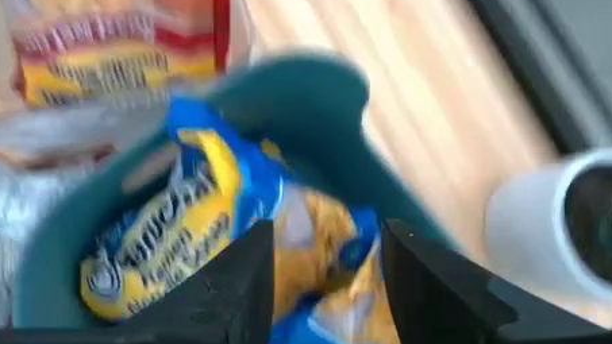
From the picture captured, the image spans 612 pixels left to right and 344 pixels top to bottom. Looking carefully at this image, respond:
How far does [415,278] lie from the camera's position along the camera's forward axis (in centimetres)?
8.4

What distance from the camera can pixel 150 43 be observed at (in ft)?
0.80

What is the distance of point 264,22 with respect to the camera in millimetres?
338

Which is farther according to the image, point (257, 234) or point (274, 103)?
point (274, 103)

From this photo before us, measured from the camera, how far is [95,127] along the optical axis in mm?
232

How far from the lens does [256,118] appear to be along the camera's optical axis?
244 mm

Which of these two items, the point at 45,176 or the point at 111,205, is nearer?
the point at 111,205

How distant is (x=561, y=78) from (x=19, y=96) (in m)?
0.43

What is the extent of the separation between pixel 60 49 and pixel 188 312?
0.747 ft

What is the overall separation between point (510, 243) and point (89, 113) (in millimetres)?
287

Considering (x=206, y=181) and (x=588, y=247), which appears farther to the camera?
(x=588, y=247)

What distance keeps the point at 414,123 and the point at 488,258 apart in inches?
4.68

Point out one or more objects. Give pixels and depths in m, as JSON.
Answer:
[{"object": "blue-and-yellow packet", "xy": [173, 232], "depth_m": 0.186}]

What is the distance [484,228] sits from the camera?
13.58 inches

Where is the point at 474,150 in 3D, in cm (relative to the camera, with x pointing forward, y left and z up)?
(36.1, -13.7, 1.8)

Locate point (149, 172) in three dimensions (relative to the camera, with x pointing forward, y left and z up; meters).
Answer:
(0.200, 0.072, 0.000)

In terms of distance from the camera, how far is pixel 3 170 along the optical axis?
23.6 centimetres

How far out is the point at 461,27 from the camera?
1.249ft
